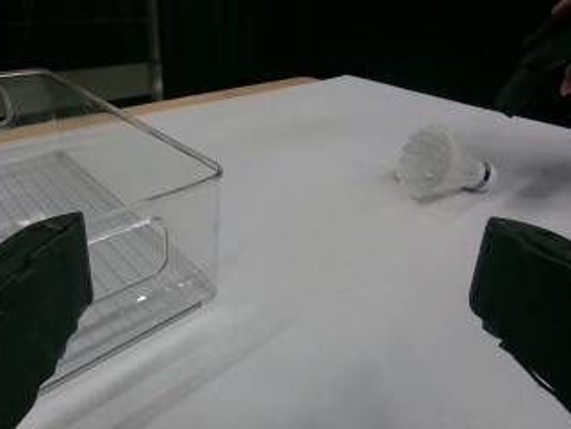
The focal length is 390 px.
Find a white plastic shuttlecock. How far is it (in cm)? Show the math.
Location: (438, 168)
Endpoints: (421, 197), (461, 149)
Size in the image = √((461 - 421)² + (197 - 149)²) = 62 px
Actual size ≈ 5.0 cm
Depth = focal length · actual size / size in the image = 390 · 5.0 / 62 = 31.5 cm
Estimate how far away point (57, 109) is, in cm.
34.3
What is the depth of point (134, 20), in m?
1.424
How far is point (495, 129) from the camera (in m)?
0.500
